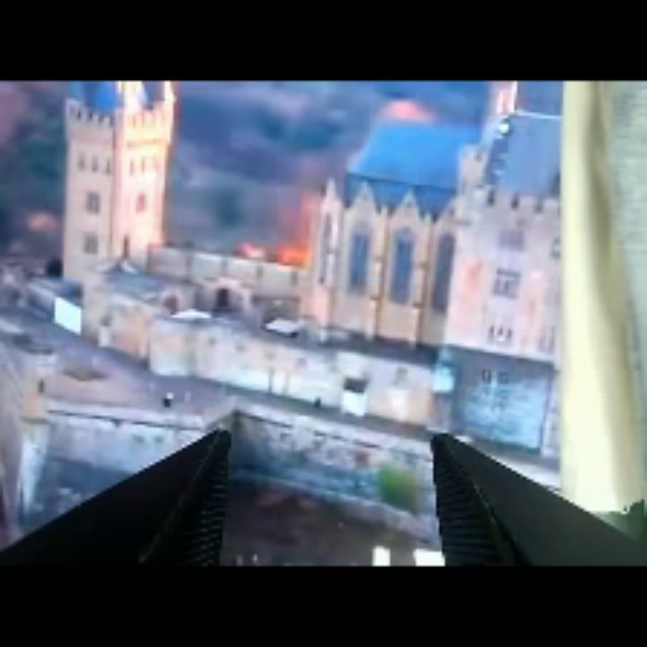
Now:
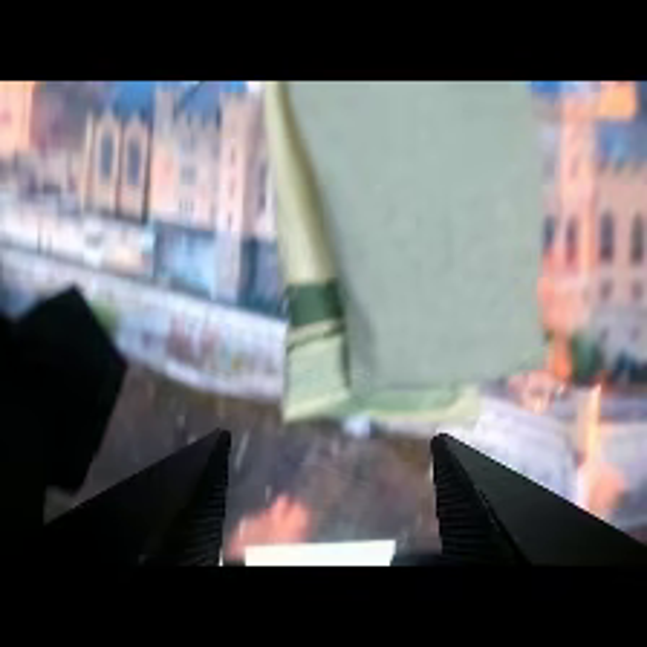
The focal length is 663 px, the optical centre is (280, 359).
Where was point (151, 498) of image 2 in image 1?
on the gripper
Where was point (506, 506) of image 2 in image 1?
on the gripper
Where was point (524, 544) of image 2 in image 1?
on the gripper
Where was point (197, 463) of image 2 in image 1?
on the gripper
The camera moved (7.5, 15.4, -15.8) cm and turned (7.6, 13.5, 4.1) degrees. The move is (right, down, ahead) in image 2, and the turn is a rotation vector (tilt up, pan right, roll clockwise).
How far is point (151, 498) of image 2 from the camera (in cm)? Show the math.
In image 1: it moves with the camera, so can't triangulate
Depth by eye ≈ 13.0 cm
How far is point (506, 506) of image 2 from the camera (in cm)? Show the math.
In image 1: it moves with the camera, so can't triangulate
Depth by eye ≈ 13.5 cm
